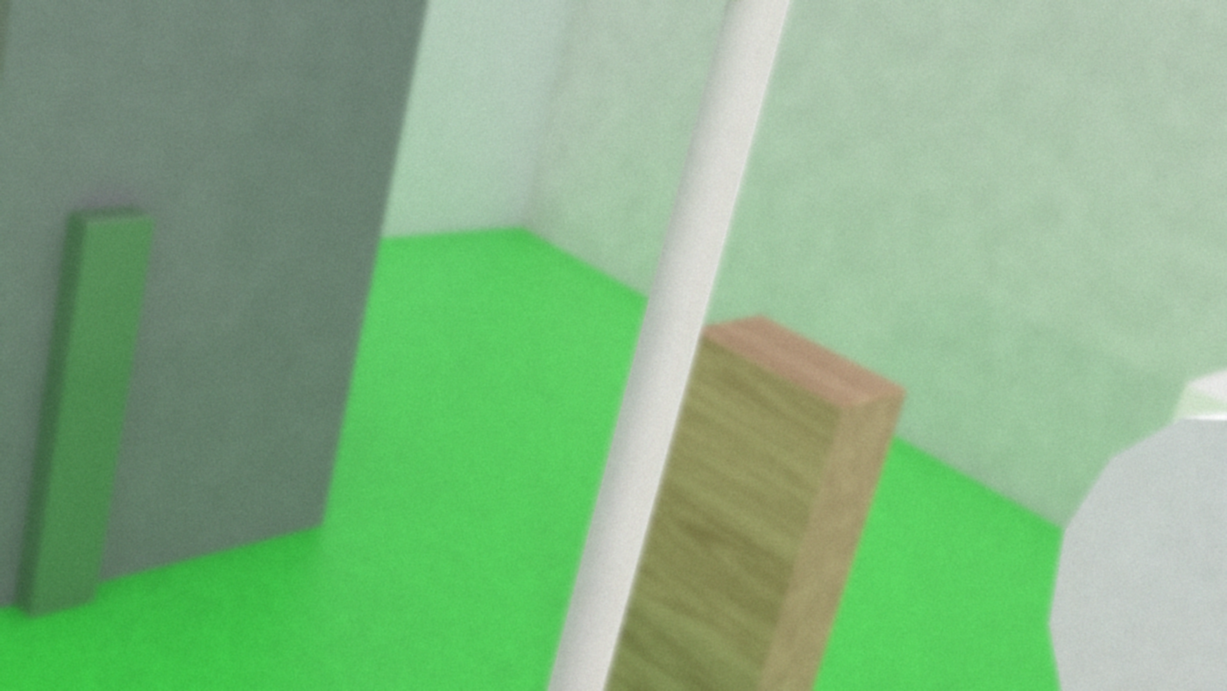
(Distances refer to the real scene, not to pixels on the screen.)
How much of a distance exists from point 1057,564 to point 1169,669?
2.740 meters

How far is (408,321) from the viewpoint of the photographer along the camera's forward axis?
133.75 inches

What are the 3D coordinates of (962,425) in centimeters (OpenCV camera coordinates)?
(61.6, 14.1, 334.2)

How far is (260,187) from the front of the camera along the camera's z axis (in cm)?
226.8

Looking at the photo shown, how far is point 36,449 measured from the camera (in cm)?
217.3

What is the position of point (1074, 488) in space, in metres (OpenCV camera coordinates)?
(0.779, 0.242, 3.201)

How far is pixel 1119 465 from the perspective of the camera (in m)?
0.433

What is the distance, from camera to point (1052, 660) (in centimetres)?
275.8

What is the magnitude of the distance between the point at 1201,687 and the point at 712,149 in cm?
19.3

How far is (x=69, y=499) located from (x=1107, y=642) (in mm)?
1914

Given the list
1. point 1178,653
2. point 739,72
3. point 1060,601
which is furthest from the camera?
point 1060,601

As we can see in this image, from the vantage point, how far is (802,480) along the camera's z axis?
1.640m

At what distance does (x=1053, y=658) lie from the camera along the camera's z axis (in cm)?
276.3

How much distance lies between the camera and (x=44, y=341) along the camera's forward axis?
6.959 feet

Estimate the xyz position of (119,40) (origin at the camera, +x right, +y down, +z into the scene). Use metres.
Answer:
(-0.529, -0.326, 2.031)

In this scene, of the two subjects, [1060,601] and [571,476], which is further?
[571,476]

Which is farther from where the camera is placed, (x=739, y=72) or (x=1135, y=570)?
(x=1135, y=570)

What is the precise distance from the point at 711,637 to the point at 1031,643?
1.201 metres

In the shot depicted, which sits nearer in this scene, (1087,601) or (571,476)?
(1087,601)

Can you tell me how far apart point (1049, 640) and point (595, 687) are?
8.505ft

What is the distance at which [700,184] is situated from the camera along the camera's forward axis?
11.89 inches

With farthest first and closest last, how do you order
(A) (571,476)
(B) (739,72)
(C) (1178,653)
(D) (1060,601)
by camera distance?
(A) (571,476) → (D) (1060,601) → (C) (1178,653) → (B) (739,72)
